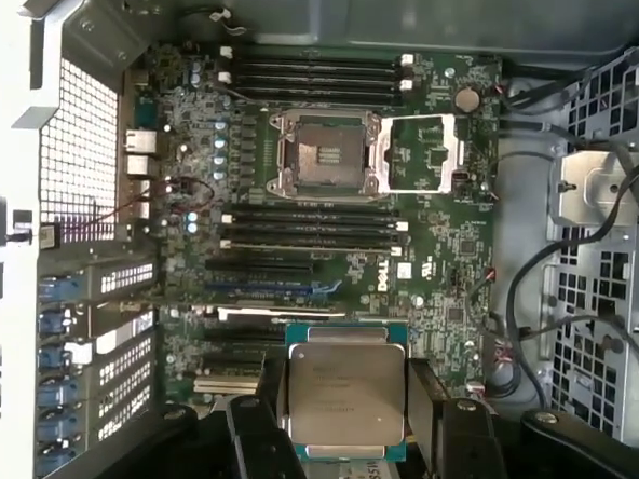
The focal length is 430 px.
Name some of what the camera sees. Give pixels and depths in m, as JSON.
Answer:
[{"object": "green motherboard", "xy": [443, 261], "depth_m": 0.368}]

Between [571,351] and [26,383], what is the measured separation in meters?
0.385

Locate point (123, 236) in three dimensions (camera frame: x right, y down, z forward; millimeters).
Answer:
(-154, -2, 333)

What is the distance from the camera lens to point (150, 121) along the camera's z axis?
0.353m

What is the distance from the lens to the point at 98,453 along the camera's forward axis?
84mm

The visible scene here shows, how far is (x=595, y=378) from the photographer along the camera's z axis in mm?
323

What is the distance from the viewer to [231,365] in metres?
0.357

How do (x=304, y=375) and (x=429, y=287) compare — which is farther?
(x=429, y=287)

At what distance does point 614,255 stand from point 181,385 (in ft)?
1.169

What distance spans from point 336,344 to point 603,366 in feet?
0.863

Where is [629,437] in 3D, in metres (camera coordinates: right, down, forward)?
(0.215, 0.137, 0.294)

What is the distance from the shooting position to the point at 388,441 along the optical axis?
15.8 cm

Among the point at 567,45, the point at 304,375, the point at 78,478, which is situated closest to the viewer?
the point at 78,478

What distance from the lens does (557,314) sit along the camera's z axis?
374 millimetres

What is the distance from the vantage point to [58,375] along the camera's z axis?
249 millimetres

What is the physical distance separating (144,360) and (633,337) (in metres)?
0.361

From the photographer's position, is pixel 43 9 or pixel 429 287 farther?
pixel 429 287

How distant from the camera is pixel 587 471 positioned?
8.9 centimetres
